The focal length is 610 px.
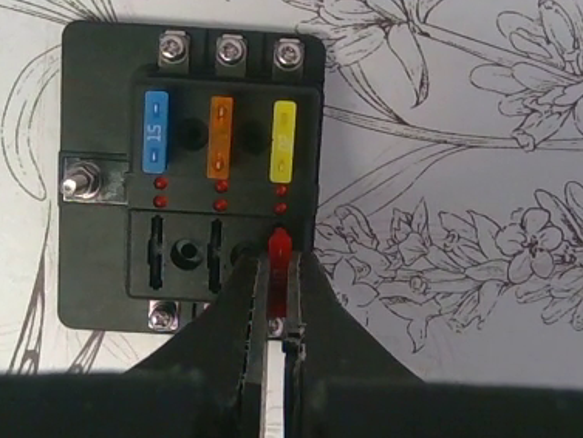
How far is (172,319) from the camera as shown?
0.560ft

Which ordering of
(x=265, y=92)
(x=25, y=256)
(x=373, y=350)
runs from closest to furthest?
(x=373, y=350) < (x=265, y=92) < (x=25, y=256)

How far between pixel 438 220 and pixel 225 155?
66mm

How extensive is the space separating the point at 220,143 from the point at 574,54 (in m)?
0.102

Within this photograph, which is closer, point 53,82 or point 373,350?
point 373,350

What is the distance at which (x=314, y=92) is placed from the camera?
0.154 m

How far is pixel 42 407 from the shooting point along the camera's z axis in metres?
0.034

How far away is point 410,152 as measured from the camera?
17.2cm

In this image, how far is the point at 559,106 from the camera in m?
0.171

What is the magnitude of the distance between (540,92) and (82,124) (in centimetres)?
12.7

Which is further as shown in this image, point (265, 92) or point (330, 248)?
point (330, 248)

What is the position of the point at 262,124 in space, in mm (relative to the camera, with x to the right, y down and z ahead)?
(-7, -24, 153)

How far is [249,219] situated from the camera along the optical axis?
158 mm

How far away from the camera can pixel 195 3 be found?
6.42 inches

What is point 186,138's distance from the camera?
0.154 metres

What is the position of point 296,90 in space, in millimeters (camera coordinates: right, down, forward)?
(1, -32, 152)

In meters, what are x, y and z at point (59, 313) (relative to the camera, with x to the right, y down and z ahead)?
(-0.066, 0.027, 0.173)

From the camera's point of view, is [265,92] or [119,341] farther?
[119,341]

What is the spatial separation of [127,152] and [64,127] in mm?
19

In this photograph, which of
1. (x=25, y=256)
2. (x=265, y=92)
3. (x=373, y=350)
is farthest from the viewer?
(x=25, y=256)

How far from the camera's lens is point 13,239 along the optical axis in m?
0.173

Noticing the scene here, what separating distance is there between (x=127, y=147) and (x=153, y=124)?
18mm

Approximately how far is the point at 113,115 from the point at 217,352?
0.316 ft
